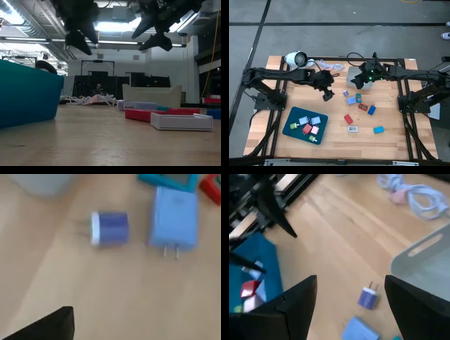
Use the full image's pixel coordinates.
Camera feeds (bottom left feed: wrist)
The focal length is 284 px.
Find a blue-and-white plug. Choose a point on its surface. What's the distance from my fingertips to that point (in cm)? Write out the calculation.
Where the fingertips would meet: pixel (153, 320), depth ≈ 11.0 cm
Blue-and-white plug: pixel (110, 227), depth ≈ 26.1 cm
Ahead = object depth - fingertip depth = 26.1 - 11.0 = 15.1 cm
Right of the fingertips ≈ -2.6 cm
Down from the fingertips ≈ -5.9 cm
Total distance = √(ahead² + right² + down²) = √(15.1² + (-2.6)² + (-5.9)²) = 16.4 cm
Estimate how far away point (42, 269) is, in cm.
27.0
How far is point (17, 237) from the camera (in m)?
0.273
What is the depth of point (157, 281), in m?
0.289
